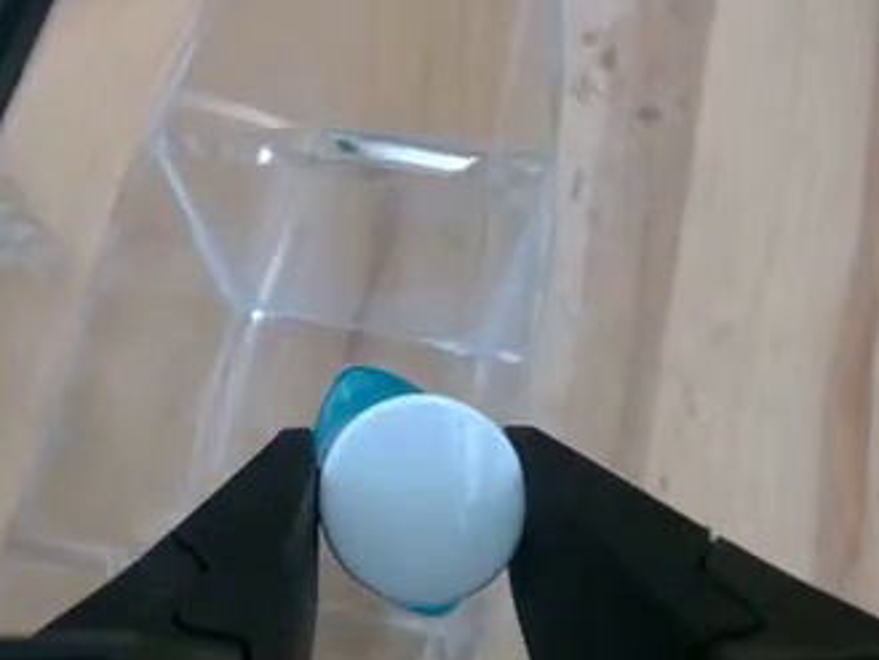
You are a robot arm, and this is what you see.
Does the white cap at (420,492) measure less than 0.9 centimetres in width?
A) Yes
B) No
B

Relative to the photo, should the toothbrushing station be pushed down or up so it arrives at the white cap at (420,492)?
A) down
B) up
A

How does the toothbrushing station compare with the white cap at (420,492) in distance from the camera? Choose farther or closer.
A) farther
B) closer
A

